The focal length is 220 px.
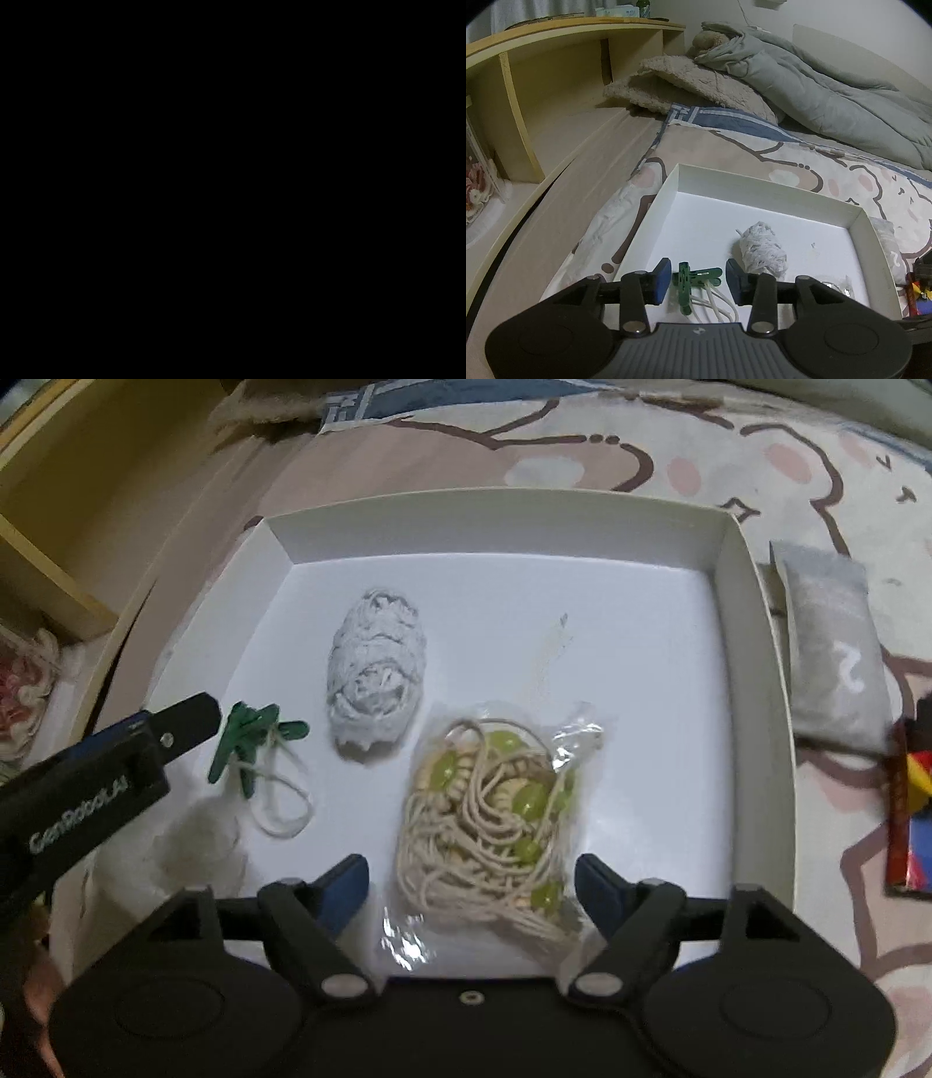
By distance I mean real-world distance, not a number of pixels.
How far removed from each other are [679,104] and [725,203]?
350 millimetres

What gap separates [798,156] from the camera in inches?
17.35

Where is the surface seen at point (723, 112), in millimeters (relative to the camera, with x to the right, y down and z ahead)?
(61, -249, 498)

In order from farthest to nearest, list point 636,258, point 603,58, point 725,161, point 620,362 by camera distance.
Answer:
point 603,58, point 725,161, point 636,258, point 620,362

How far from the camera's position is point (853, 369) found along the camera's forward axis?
34 millimetres

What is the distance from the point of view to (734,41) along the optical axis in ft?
1.434

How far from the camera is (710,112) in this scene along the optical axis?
503 millimetres

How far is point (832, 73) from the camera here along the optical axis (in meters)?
0.654

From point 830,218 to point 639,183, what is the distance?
0.307 m

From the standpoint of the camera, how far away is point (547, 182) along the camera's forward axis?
327 mm

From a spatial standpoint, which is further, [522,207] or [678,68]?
[678,68]

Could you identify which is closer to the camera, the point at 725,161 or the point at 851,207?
the point at 851,207

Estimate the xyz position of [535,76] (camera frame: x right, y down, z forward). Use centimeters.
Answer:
(-47.4, -39.7, 40.1)

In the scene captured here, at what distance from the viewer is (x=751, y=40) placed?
45.0cm

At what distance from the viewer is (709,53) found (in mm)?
444

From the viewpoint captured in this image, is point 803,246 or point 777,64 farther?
point 777,64

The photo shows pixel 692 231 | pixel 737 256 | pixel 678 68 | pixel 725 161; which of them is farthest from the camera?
pixel 678 68

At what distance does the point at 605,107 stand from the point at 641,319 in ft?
2.264

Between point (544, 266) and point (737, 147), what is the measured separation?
41.2 centimetres

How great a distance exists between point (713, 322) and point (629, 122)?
52.9 centimetres

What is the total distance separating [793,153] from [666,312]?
1.381ft

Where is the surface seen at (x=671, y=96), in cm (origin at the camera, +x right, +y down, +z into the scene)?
(-7.5, -31.7, 53.0)

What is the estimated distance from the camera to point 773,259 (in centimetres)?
20.1
